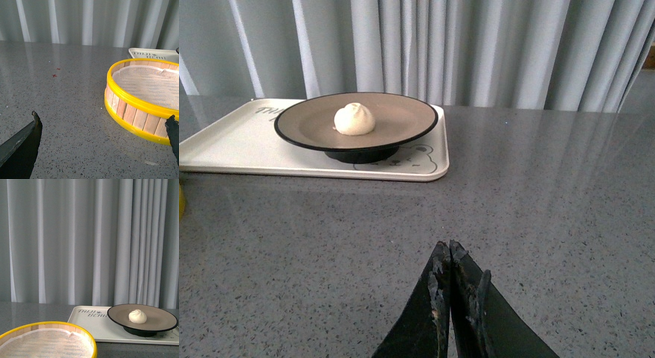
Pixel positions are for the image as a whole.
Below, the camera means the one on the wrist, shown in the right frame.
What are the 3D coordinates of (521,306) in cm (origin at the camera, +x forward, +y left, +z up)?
(23.0, -8.1, -9.6)

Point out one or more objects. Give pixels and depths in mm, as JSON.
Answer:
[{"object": "round brown black-rimmed plate", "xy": [402, 120], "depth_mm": 475}, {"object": "cream rectangular tray", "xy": [230, 146], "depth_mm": 456}, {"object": "small cream-white pleated bun", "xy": [354, 118], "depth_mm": 418}]

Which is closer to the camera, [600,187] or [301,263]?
[301,263]

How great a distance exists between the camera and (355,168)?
398 millimetres

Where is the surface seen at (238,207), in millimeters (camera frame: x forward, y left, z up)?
(329, 200, -28)

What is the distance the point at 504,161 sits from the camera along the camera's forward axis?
1.433 feet

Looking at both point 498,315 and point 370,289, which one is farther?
point 370,289

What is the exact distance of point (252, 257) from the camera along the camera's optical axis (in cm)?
26.7

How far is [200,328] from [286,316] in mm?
59

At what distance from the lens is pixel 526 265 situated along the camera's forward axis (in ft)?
0.873

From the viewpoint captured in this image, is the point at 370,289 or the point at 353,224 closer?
the point at 370,289

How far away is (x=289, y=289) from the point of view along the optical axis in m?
0.239

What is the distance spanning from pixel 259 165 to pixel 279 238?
6.31 inches

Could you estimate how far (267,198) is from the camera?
345 millimetres

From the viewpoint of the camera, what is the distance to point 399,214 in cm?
32.4

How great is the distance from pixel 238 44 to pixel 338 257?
597 millimetres

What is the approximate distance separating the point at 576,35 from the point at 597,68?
0.081m

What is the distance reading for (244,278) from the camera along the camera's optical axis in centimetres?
24.7
